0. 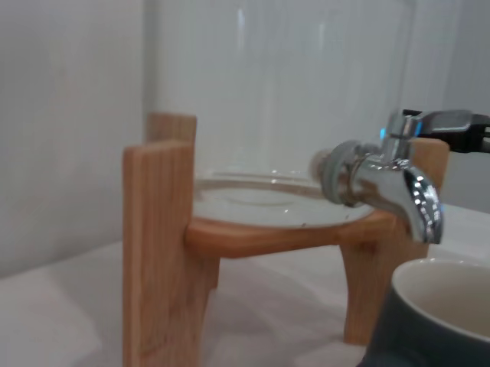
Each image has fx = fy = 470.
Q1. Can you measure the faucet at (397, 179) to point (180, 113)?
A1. 10.7 cm.

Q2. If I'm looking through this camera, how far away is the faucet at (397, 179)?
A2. 20.5 cm.

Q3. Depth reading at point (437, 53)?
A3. 92.2 cm.

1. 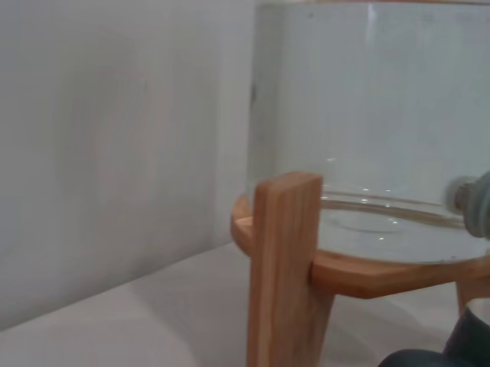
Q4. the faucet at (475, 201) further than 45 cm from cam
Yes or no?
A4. No.

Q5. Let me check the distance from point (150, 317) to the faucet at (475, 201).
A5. 24.2 cm.

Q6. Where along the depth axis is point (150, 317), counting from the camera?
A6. 35.0 cm.

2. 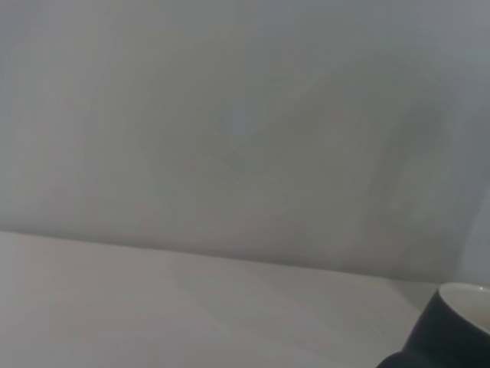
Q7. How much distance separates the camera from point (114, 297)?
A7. 31.0 cm.

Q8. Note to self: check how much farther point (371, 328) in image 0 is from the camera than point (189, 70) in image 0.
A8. 8.8 cm.

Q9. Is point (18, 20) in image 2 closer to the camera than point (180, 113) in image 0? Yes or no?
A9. No.

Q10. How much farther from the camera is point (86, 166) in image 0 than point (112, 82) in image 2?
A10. 6.5 cm.

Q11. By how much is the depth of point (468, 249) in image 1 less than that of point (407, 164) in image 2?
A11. 27.2 cm.

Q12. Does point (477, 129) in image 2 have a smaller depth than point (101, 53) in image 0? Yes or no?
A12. No.

